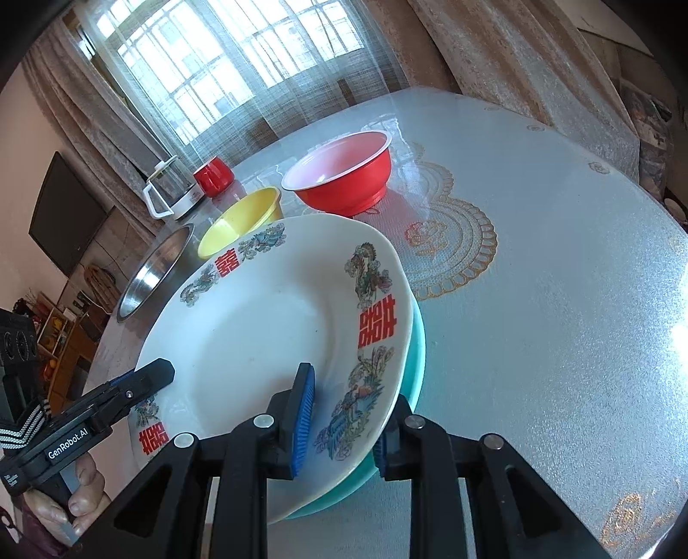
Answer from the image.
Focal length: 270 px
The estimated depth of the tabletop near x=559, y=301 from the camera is one hundred thirteen millimetres.
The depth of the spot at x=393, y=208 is two hundred twenty-six millimetres.
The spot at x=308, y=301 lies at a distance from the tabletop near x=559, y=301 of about one hundred fifty-six millimetres.
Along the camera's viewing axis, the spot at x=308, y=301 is one hundred sixty-seven millimetres out.
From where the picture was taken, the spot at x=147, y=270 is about three hundred forty-nine millimetres away.
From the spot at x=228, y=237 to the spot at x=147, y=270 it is one hundred eighty-two millimetres.
